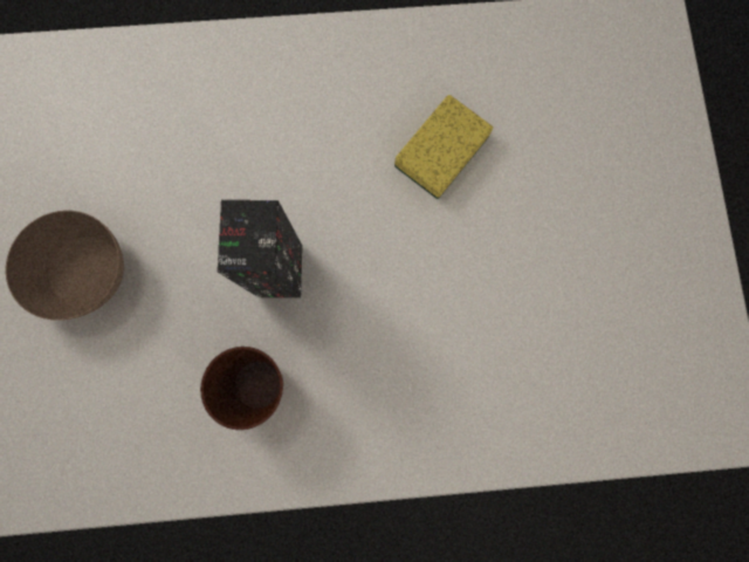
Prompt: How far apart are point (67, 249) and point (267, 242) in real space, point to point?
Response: Around 319 millimeters

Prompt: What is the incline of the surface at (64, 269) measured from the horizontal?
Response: Around 0 degrees

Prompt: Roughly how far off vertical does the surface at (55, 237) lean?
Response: Around 26 degrees

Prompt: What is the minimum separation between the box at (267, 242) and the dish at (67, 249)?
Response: Around 143 millimeters

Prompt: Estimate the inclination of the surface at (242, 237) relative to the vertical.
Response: Around 90 degrees

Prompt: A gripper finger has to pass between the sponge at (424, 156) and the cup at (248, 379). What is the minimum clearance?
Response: Around 270 millimeters

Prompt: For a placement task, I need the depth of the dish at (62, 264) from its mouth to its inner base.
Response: Around 46 millimeters

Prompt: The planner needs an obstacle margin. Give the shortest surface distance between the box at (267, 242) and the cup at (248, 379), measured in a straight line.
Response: Around 60 millimeters

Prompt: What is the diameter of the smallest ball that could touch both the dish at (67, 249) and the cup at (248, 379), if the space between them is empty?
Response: Around 146 millimeters

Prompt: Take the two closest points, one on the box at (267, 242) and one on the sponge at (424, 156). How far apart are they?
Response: Around 150 millimeters

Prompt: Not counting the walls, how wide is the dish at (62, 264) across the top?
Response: Around 120 millimeters

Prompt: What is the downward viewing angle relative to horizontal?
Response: Around 81 degrees

